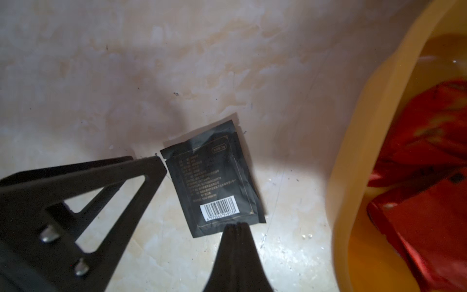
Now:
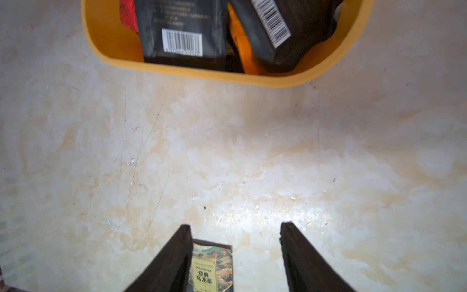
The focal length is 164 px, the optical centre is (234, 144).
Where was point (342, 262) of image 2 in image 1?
out of view
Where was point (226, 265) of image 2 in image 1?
out of view
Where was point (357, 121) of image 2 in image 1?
out of view
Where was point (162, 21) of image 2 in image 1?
moved
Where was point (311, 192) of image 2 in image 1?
out of view
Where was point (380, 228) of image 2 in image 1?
out of view
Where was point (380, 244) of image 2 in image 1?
out of view
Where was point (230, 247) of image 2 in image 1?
out of view
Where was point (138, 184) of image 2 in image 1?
out of view
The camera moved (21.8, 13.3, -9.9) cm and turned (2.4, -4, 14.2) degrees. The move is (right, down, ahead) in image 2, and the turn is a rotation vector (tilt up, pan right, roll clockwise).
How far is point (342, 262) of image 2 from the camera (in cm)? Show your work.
Same point in image 1: out of view, so can't triangulate
Depth by eye ~ 17.0 cm
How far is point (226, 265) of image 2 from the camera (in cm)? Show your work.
Same point in image 1: out of view, so can't triangulate
Depth by eye ~ 20.8 cm
